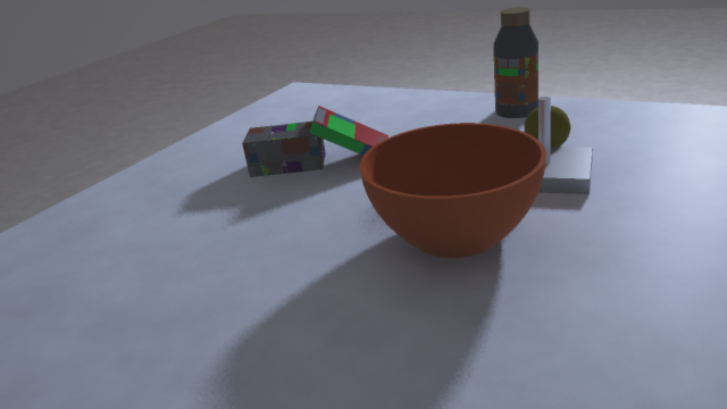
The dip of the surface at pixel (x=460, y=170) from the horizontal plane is 61 degrees.
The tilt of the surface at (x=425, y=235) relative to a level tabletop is 63 degrees.
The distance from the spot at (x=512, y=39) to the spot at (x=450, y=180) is 22.0 centimeters.
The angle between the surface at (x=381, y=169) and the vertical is 15 degrees.
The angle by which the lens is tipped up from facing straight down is 63 degrees.
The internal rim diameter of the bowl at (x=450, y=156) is 12.8 centimeters.
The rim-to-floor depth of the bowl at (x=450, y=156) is 6.0 centimeters.
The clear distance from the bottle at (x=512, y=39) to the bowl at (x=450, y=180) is 18.7 centimeters.
